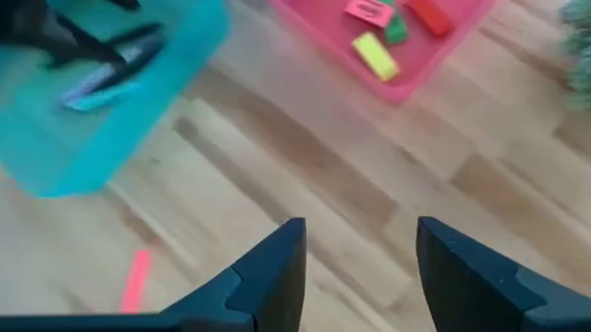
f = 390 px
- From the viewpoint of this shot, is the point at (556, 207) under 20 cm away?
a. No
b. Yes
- a. No
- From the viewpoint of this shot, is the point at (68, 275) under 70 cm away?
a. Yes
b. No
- a. Yes
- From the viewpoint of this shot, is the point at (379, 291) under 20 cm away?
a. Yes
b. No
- b. No
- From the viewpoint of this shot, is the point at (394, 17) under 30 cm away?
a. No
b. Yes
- a. No
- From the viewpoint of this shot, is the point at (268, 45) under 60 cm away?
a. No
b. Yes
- b. Yes
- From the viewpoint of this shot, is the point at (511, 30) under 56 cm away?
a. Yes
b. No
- a. Yes
